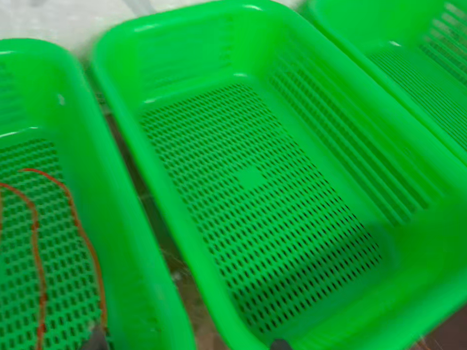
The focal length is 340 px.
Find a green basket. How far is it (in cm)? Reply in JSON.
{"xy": [338, 231], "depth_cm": 35.9}
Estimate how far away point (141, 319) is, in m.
0.244
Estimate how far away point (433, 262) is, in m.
0.294
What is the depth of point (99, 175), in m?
0.286
